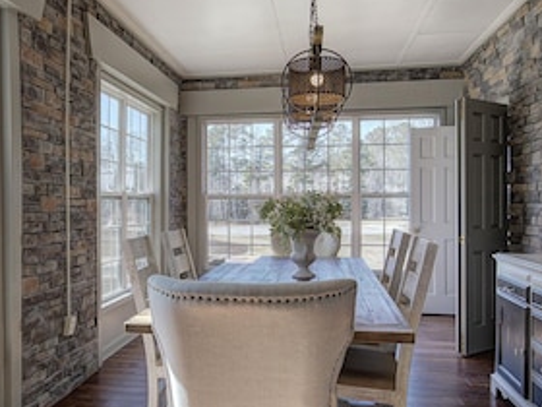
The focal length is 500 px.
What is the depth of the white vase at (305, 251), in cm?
289.3
